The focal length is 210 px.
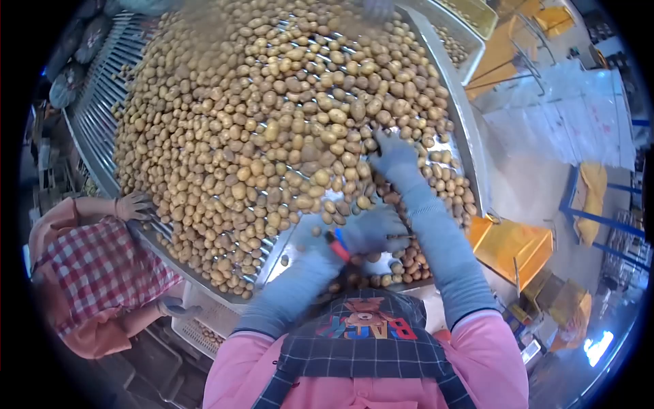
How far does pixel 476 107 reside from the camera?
1.32 metres

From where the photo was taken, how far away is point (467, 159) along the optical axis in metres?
0.48

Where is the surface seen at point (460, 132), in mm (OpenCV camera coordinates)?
(314, -169, 463)

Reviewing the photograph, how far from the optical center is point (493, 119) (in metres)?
1.25

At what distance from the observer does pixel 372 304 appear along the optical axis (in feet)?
1.10

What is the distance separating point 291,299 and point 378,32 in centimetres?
64.7

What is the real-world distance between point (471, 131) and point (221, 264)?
756 millimetres

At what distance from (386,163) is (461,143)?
258mm

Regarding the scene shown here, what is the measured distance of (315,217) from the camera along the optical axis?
50.4 centimetres

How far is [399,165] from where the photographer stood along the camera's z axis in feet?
1.26

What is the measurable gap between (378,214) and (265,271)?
0.36m

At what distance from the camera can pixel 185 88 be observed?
383 mm

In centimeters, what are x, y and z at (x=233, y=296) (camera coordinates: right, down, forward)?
(-32.0, 29.7, 51.9)

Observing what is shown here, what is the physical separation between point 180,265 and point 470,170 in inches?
35.38

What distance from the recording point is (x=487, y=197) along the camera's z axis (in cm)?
49.6

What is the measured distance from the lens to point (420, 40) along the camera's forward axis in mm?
406

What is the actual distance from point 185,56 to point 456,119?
2.436 feet

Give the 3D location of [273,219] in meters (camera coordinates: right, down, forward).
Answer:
(-0.157, 0.052, 0.482)
